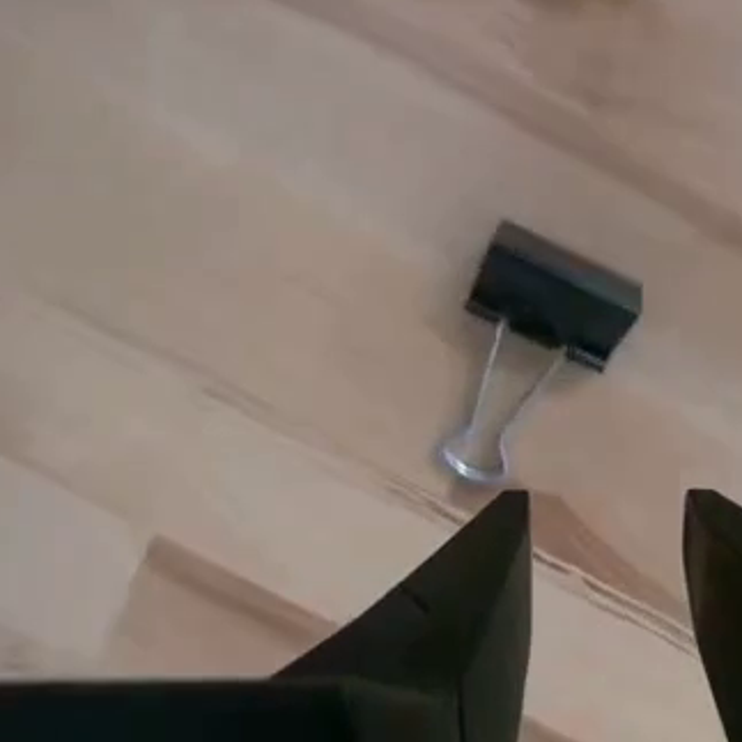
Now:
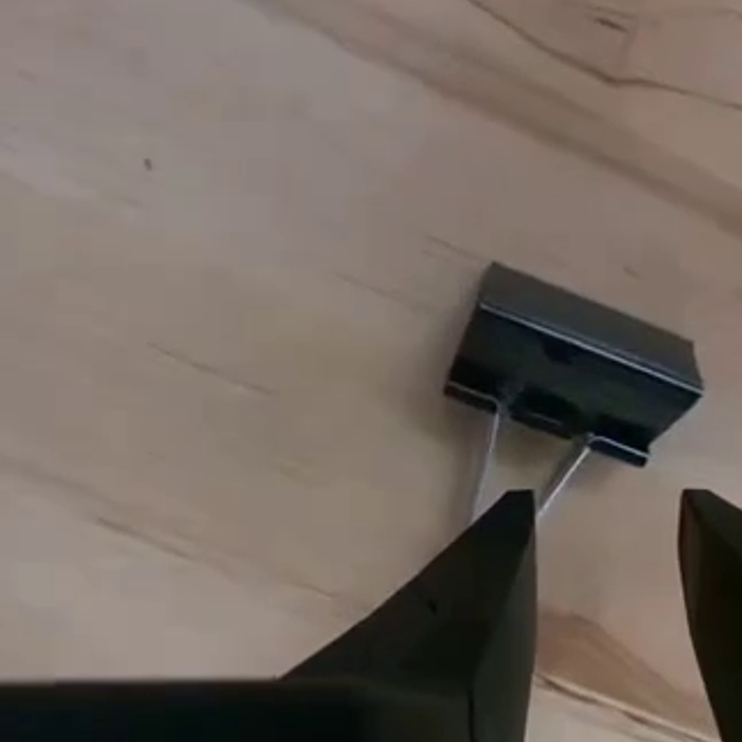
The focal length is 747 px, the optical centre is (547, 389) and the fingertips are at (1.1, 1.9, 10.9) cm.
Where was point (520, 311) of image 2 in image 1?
[525, 256]
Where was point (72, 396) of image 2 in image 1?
[200, 295]
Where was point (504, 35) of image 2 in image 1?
[521, 69]
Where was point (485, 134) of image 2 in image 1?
[507, 133]
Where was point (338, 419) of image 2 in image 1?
[386, 325]
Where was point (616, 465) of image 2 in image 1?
[584, 372]
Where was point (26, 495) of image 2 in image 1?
[156, 366]
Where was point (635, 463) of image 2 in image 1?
[596, 370]
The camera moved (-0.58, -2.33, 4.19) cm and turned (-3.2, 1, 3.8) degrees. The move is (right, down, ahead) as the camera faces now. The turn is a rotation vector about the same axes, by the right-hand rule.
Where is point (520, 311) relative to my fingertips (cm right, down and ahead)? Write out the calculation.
Same point in image 1: (525, 256)
Lens distortion: small
Corrected for the turn = (525, 256) rotated by (3.2, -1, -3.8) degrees = (501, 215)
Shift in y = 215 − 311 = -96 px
Pixels from centre = 215 − 389 = -174 px
Depth = (focal length × move down − pixels from centre × move ahead) ÷ shift = (747 × (-2.33) − (-174) × 4.19) ÷ (-96) = (-1740.51 − (-729.06)) ÷ (-96) = -1011.45 ÷ (-96) = 10.5 cm
Right of the camera = (x − centre x) × depth ÷ focal length = (520 − 547) × 10.5 ÷ 747 = -0.4 cm
Down from the camera = (y − centre y) × depth ÷ focal length = (311 − 389) × 10.5 ÷ 747 = -1.1 cm
Offset = (right, down, depth) − fingertips = (-0.4, -1.1, 10.5) − (1.1, 1.9, 10.9) = (-1.5, -3.0, -0.4) cm
Between the fingers? no
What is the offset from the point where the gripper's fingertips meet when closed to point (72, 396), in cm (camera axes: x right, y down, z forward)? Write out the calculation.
Same point in image 1: (200, 295)
Lens distortion: small
Corrected for the turn = (200, 295) rotated by (3.2, -1, -3.8) degrees = (174, 275)
Shift in y = 275 − 396 = -121 px
Pixels from centre = 275 − 389 = -114 px
Depth = (focal length × move down − pixels from centre × move ahead) ÷ shift = (747 × (-2.33) − (-114) × 4.19) ÷ (-121) = (-1740.51 − (-477.66)) ÷ (-121) = -1262.85 ÷ (-121) = 10.4 cm
Right of the camera = (x − centre x) × depth ÷ focal length = (72 − 547) × 10.4 ÷ 747 = -6.6 cm
Down from the camera = (y − centre y) × depth ÷ focal length = (396 − 389) × 10.4 ÷ 747 = 0.1 cm
Offset = (right, down, depth) − fingertips = (-6.6, 0.1, 10.4) − (1.1, 1.9, 10.9) = (-7.7, -1.8, -0.5) cm
Between the fingers? no
